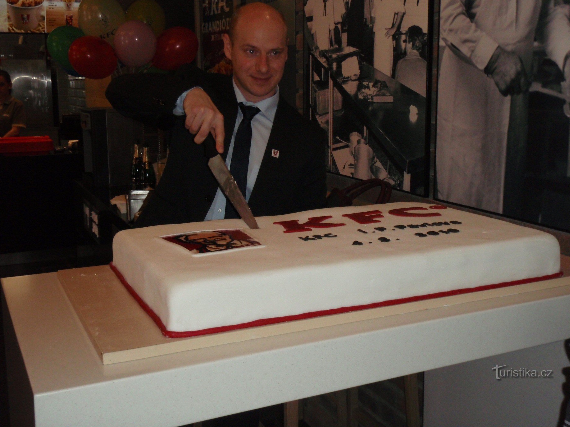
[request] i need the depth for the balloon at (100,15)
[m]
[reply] about 4.564 m
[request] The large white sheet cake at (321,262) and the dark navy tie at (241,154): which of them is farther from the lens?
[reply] the dark navy tie
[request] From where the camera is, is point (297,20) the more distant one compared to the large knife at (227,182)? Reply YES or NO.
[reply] YES
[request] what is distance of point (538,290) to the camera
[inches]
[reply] about 68.7 in
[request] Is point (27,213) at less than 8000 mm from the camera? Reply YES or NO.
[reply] YES
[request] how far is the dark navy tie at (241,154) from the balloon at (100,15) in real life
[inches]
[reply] about 95.1 in
